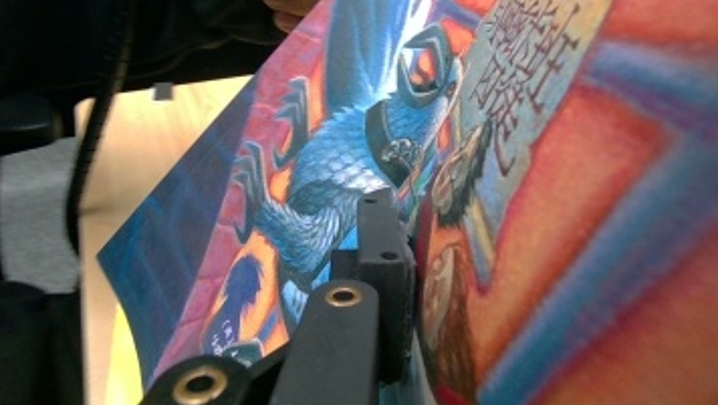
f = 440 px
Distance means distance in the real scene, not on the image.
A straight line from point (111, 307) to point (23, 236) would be 1211 millimetres long.
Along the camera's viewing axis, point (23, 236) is 1212 millimetres out.
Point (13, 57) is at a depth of 280 millimetres.
